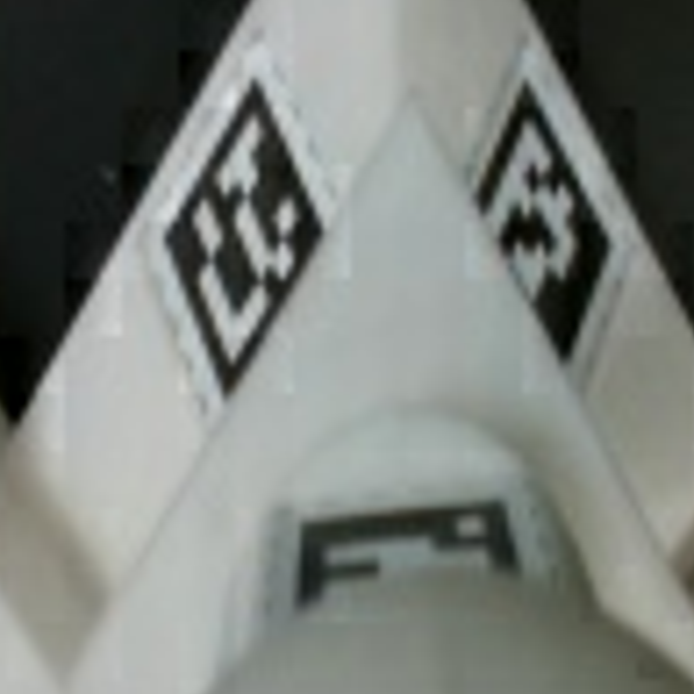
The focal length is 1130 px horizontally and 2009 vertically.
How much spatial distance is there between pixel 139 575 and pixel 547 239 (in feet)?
0.233

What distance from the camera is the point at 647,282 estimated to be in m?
0.174

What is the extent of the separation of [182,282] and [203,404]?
0.012m

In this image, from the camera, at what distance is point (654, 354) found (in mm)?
174

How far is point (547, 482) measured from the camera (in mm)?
124

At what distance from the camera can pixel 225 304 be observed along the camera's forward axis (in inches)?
6.55

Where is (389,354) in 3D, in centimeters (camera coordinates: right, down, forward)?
(0.5, 0.0, 12.1)

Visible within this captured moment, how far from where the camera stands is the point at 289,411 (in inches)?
4.82

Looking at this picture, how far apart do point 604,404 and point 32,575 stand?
8.7 cm

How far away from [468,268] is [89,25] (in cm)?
8.3

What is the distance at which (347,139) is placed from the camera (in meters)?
0.162

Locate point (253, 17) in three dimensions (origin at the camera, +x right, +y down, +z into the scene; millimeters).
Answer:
(-14, -28, 172)

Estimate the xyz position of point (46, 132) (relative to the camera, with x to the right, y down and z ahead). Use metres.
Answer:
(-0.048, -0.019, 0.182)

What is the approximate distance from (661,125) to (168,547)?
0.095 metres

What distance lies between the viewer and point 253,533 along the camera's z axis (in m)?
0.124

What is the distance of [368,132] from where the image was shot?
0.161 m

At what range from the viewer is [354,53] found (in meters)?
0.163

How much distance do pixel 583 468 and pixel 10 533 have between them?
9.0cm
